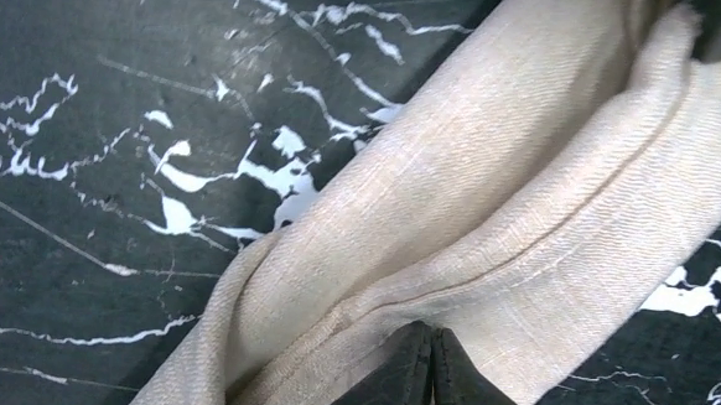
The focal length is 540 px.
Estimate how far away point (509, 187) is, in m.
0.149
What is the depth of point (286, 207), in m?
0.143
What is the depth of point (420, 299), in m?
0.140
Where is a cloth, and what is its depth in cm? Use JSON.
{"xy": [574, 152], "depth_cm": 13.5}
